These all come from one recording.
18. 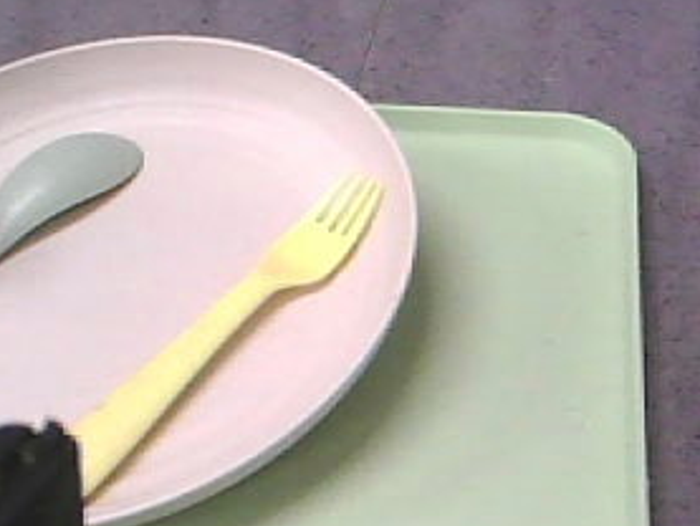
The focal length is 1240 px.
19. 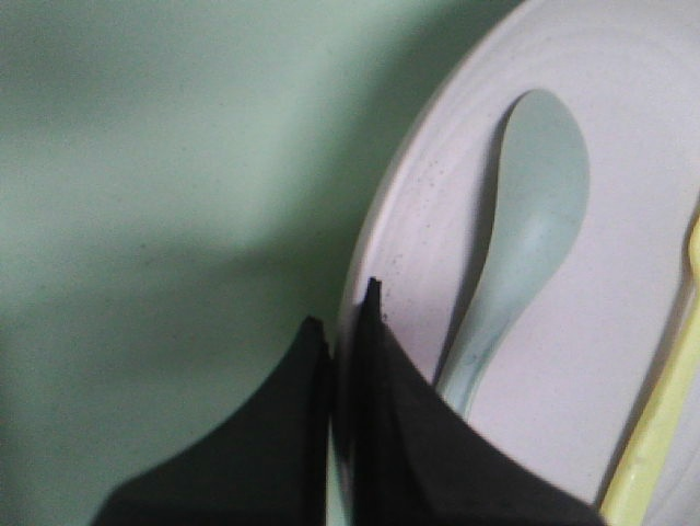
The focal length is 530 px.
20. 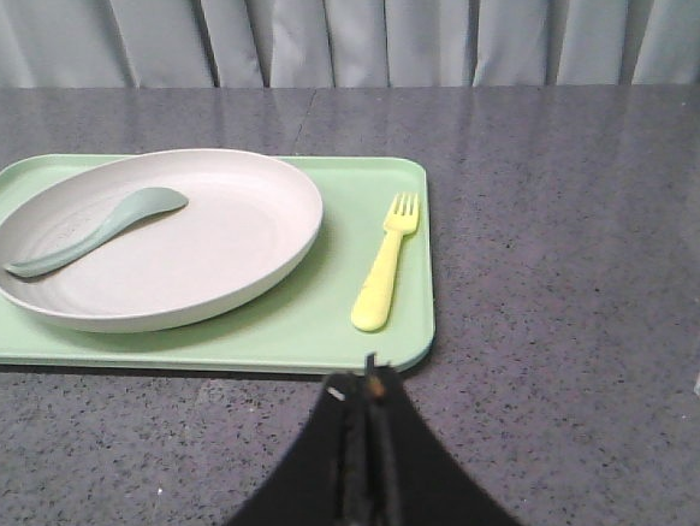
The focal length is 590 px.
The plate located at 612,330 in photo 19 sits 21 cm from the camera.
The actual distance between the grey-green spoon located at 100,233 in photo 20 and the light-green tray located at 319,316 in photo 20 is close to 19 cm.
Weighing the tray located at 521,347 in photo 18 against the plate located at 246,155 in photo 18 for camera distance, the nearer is the tray.
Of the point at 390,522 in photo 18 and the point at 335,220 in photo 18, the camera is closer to the point at 390,522 in photo 18.
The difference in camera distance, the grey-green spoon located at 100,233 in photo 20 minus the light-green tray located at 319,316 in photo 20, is 7 cm.
